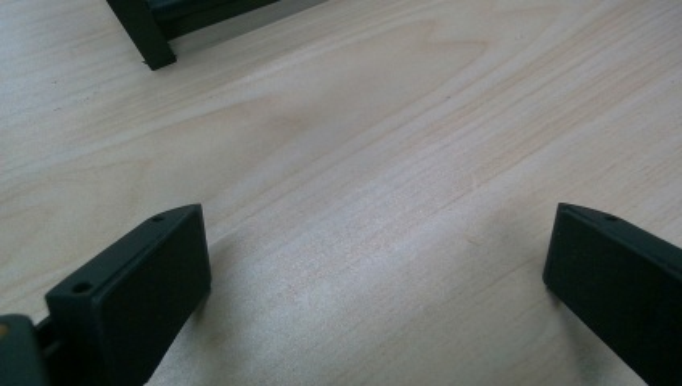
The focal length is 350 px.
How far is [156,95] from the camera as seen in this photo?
0.149m

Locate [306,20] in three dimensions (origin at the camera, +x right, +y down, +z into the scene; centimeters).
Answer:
(-1.7, -8.6, 17.2)

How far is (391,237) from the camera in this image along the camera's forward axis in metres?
0.119

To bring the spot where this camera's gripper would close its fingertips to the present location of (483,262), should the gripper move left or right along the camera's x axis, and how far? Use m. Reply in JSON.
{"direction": "right", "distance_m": 0.037}

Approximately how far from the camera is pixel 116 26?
0.559 feet

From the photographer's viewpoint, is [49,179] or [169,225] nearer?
[169,225]

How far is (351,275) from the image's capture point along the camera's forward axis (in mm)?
113

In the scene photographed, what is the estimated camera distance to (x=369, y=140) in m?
0.138

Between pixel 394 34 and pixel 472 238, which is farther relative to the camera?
pixel 394 34

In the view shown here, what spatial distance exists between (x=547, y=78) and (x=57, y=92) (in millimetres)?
215

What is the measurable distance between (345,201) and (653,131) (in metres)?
0.129

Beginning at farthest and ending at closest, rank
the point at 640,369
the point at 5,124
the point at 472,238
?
the point at 5,124
the point at 472,238
the point at 640,369

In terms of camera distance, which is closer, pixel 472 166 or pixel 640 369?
pixel 640 369

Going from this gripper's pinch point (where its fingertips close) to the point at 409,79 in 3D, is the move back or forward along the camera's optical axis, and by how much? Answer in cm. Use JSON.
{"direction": "forward", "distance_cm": 4.0}

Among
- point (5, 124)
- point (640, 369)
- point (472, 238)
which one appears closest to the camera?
point (640, 369)

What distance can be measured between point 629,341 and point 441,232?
0.058 metres

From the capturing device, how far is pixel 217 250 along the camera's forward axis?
0.384ft

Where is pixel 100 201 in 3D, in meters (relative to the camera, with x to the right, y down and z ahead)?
(-0.087, 0.003, 0.125)

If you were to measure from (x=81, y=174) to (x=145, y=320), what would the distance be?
0.095m

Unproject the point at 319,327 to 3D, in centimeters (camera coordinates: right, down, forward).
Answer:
(-0.7, 4.1, 10.6)

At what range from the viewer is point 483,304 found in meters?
0.109

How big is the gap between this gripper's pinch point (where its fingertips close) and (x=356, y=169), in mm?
25

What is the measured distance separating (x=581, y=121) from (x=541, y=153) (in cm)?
2.7

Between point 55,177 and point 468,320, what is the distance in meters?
0.155

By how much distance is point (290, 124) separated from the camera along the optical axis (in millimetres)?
142

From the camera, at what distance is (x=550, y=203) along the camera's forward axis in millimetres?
126

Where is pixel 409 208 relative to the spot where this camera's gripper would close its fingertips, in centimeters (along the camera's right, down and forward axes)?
(1.5, -0.2, 1.1)
